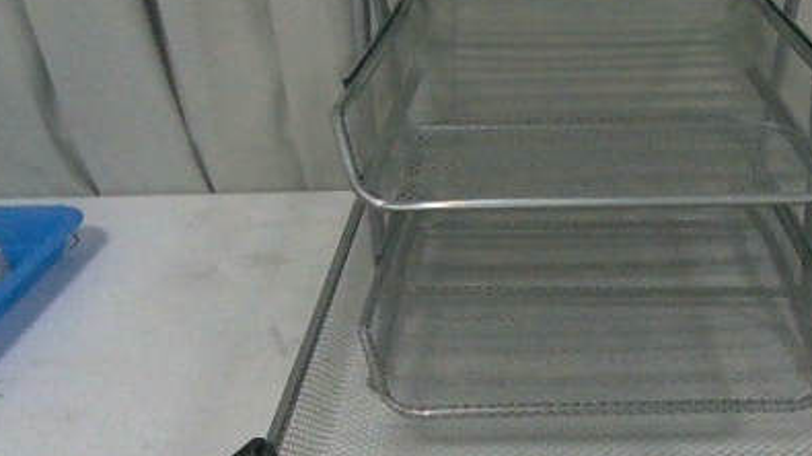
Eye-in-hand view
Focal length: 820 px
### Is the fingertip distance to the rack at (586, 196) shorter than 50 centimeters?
yes

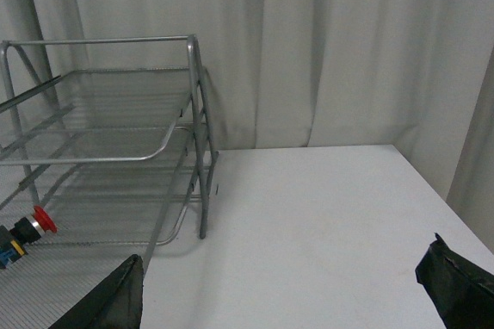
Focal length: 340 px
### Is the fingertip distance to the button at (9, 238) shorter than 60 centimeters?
yes

